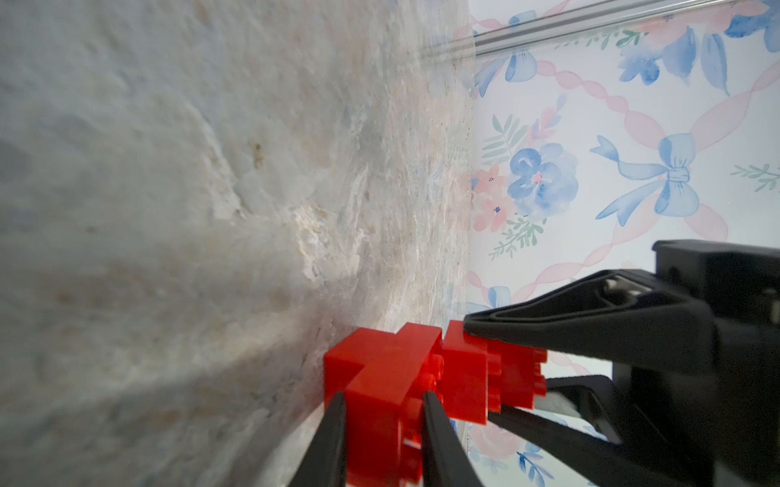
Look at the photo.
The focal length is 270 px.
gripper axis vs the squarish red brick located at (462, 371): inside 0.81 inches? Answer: No.
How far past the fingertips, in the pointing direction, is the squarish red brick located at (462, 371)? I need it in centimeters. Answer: 1.9 centimeters.
